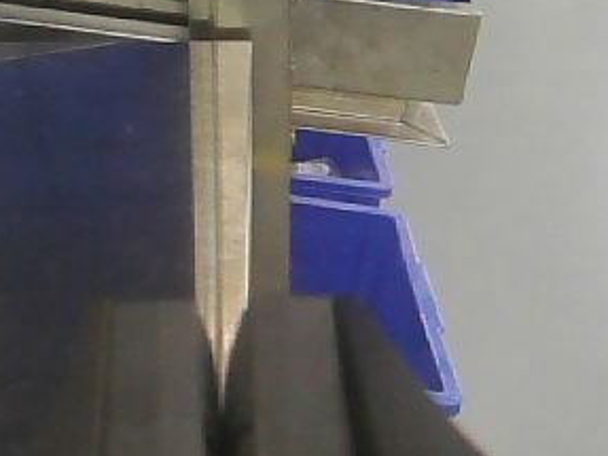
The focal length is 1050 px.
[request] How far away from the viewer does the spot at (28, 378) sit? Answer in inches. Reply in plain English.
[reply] Measured from the camera, the spot at (28, 378) is 13.4 inches away.
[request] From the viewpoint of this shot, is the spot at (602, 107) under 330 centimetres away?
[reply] yes
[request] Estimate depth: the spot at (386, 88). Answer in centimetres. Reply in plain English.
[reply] The spot at (386, 88) appears at a camera distance of 69.3 centimetres.
